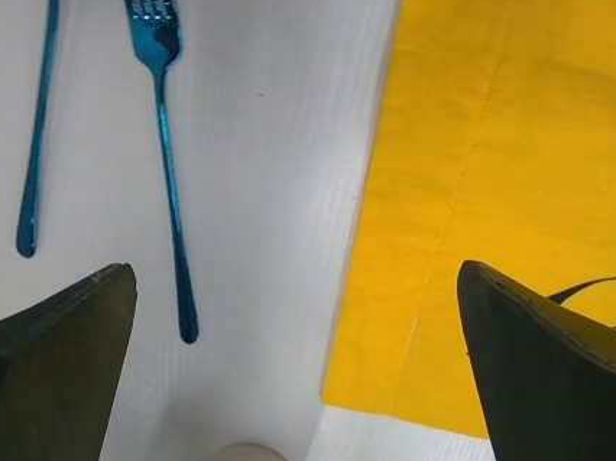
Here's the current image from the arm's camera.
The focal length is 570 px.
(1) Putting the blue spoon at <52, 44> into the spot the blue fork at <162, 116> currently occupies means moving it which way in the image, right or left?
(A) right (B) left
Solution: (A) right
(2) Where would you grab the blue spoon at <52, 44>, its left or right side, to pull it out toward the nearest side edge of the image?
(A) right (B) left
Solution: (B) left
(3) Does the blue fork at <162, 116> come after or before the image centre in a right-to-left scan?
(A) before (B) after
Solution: (B) after
